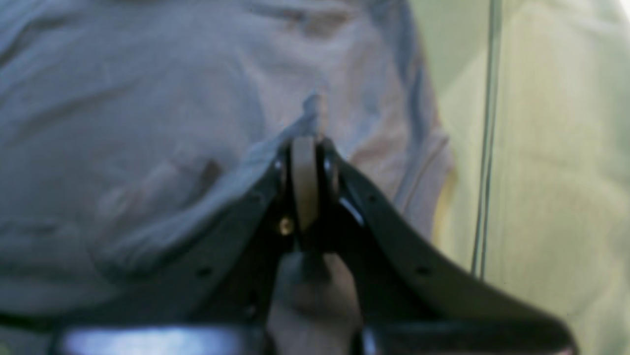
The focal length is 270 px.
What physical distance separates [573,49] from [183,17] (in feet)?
1.130

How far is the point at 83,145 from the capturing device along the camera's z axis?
19.6cm

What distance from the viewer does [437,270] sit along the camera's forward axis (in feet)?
0.189

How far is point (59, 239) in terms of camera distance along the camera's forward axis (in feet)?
0.577

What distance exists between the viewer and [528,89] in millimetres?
220

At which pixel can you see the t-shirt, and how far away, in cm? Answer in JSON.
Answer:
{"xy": [148, 124], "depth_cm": 20.4}

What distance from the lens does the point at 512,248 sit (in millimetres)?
183

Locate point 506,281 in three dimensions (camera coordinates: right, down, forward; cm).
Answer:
(12.5, 6.8, 17.6)

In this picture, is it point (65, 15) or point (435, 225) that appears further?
point (65, 15)

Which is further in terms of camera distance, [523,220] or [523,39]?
[523,39]

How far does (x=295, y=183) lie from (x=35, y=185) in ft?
0.682

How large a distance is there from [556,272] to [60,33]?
1.401 feet

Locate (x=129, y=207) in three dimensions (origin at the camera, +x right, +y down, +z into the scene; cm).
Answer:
(-12.9, 2.0, 18.5)

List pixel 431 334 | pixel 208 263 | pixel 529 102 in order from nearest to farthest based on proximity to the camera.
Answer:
pixel 431 334, pixel 208 263, pixel 529 102

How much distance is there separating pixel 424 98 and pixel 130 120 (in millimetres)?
229

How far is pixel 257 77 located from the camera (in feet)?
0.717

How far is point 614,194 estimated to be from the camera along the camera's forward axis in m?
0.194

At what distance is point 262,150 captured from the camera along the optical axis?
198 millimetres

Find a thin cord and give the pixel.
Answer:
[487, 148]
